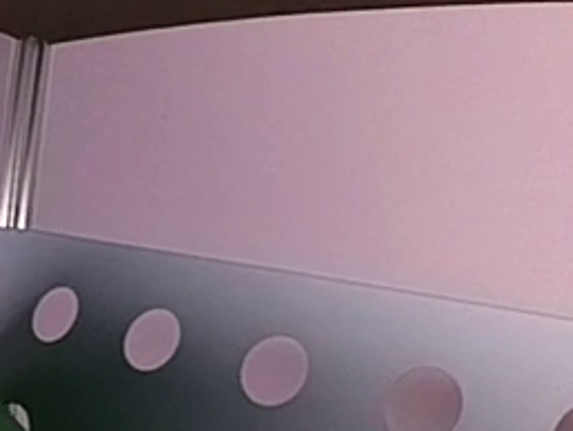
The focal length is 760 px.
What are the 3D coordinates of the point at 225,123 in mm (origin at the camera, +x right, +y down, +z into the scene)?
(-57, -86, 704)

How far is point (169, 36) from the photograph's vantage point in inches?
29.41

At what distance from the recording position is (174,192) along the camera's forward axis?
0.719 m

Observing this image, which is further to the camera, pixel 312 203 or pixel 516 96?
pixel 312 203

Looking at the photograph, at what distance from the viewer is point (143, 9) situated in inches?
118.33

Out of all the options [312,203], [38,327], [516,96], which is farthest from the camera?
[312,203]

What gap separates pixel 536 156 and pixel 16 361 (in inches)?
17.75

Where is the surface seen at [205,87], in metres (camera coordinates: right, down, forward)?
(-0.077, -0.123, 0.719)

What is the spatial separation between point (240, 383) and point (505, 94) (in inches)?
17.87

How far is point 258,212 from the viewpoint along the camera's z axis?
677 mm

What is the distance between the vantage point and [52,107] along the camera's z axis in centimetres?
81.0

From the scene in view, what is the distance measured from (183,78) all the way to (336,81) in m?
0.163

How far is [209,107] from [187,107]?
26 millimetres

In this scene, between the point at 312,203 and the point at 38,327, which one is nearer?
the point at 38,327

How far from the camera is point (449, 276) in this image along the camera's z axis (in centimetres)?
59.4

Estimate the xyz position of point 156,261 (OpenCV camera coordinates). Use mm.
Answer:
(-42, 15, 240)

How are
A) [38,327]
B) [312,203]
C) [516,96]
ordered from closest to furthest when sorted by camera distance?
[38,327] < [516,96] < [312,203]

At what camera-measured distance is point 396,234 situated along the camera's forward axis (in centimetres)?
61.7

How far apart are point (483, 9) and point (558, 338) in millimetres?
488

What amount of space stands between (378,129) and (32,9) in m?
3.010

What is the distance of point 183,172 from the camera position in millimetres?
717

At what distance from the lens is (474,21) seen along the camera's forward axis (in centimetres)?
60.9
